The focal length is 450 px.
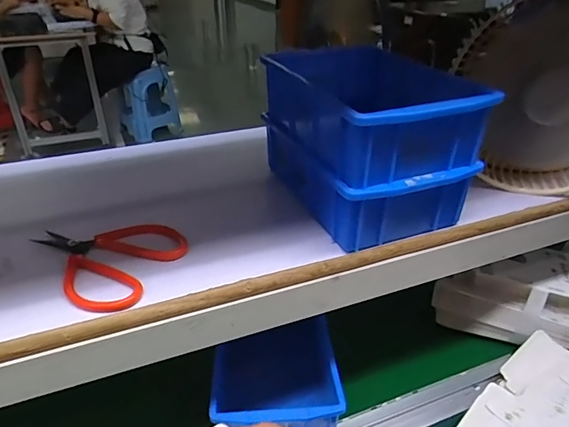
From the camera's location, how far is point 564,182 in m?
0.469

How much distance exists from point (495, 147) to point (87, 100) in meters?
2.607

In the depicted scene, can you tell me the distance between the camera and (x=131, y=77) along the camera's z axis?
264.0cm

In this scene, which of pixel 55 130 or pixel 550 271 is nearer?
pixel 550 271

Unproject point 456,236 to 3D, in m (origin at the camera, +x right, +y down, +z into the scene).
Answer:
(0.158, 0.021, 0.414)

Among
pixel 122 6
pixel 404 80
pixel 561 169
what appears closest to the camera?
pixel 404 80

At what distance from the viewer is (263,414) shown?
0.433m

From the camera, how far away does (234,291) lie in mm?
342

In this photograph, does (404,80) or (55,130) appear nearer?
(404,80)

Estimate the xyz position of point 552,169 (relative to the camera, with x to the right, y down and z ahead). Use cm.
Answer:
(29.4, -4.9, 49.4)

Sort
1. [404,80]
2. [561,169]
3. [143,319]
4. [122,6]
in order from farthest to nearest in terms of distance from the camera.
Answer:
1. [122,6]
2. [561,169]
3. [404,80]
4. [143,319]

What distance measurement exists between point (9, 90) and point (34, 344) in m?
2.447

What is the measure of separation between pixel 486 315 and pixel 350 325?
0.192 metres

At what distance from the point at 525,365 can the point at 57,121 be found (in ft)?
8.751

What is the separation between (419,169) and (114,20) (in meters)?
2.487

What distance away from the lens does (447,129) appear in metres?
0.347

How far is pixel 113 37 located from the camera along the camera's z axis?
247.1 cm

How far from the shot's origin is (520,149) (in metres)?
0.470

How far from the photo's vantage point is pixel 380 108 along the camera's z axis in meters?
0.470

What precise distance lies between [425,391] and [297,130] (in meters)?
0.343

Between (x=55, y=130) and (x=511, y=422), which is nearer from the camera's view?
(x=511, y=422)

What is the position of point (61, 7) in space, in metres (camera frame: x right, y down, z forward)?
(-1.202, -1.112, 2.426)

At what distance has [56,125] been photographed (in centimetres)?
255.3
